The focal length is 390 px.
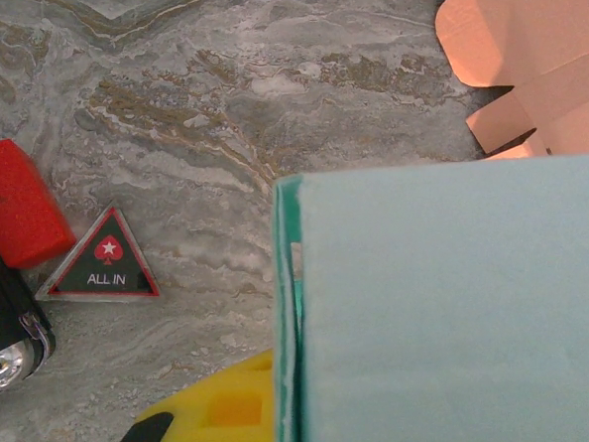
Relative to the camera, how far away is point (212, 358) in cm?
24.0

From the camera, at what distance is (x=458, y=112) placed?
1.062ft

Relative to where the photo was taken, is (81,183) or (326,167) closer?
(81,183)

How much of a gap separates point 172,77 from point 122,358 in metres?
0.18

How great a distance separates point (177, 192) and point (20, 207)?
0.08 metres

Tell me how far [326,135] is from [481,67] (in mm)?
154

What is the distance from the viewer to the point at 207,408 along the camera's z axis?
0.214 feet

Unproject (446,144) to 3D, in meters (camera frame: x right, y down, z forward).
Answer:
(0.124, -0.062, 0.316)

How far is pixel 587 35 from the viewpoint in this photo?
0.37 meters

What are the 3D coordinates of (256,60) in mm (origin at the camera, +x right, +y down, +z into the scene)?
(-27, -114, 277)

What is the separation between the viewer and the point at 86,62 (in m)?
0.24

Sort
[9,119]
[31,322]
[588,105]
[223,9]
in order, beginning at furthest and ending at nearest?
[588,105] > [223,9] > [9,119] > [31,322]

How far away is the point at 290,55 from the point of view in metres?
0.28

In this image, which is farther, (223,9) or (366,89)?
(366,89)

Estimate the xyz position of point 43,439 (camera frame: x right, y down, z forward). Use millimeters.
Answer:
(-137, 119, 209)

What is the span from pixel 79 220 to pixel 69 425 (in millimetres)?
115

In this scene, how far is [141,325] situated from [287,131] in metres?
0.16

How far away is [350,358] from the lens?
5.6 cm

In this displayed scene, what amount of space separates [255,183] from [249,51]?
95mm

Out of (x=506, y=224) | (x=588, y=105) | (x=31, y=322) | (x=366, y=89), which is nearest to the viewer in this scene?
(x=506, y=224)

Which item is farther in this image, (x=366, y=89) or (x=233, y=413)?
(x=366, y=89)

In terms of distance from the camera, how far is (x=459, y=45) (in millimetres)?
324

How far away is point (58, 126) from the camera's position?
23.3 centimetres
